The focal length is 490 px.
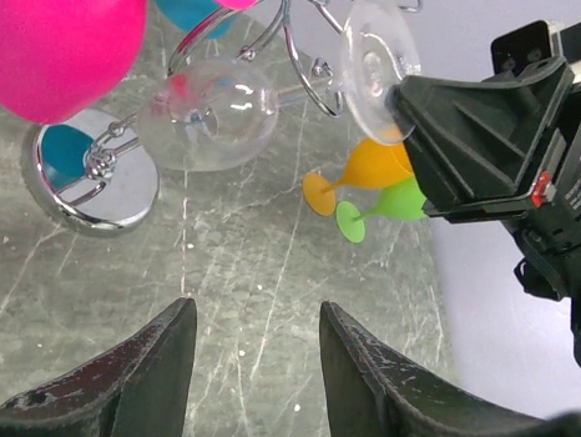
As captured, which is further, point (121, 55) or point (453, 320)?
point (453, 320)

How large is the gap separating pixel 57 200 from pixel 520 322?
0.801m

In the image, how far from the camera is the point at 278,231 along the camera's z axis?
69.7 centimetres

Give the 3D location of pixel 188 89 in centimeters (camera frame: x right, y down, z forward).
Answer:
(-5.9, -7.4, 28.1)

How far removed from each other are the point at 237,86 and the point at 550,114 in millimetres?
174

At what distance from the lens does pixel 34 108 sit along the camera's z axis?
11.56 inches

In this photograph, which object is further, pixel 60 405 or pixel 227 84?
pixel 227 84

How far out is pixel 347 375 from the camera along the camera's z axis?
0.349 ft

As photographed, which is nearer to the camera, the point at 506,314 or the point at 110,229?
the point at 110,229

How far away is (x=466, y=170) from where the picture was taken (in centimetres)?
25.9

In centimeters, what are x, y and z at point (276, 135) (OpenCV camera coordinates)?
(-2.4, -12.9, 77.5)

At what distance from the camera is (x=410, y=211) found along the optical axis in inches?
28.94

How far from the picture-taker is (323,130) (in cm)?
87.7

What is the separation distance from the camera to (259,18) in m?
0.850

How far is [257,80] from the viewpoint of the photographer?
28.6 cm

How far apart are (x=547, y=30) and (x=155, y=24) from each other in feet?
1.690

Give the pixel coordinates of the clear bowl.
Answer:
(215, 122)

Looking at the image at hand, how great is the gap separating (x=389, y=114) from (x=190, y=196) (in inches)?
16.04
